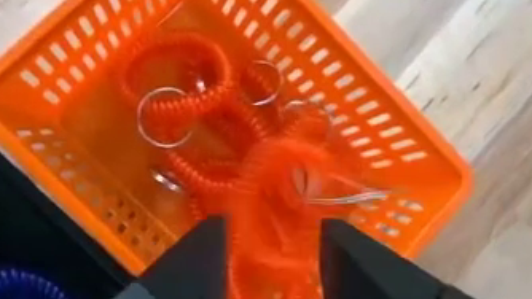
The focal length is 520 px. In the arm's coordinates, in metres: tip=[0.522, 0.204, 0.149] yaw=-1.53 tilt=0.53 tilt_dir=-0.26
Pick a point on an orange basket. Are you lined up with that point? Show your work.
Orange basket: at (391, 116)
Where the gripper would land: (212, 240)
Gap right in the picture ≈ 0.063 m
Gap up in the picture ≈ 0.046 m
Picture right, in the arm's axes = (cos(yaw), sin(yaw)) = (cos(-1.53), sin(-1.53)) = (0.041, -0.999)
Picture up, in the arm's axes = (-sin(yaw), cos(yaw)) = (0.999, 0.041)
Move = gap right × picture right + gap up × picture up = 0.063 × (0.041, -0.999) + 0.046 × (0.999, 0.041) = (0.049, -0.061) m
New position = tip + move = (0.522, 0.204) + (0.049, -0.061) = (0.571, 0.143) m
Length of the move = √(0.049² + (-0.061)²) = 0.078 m
Lined up (within 0.02 m)? 0.078 ≥ 0.02, so no
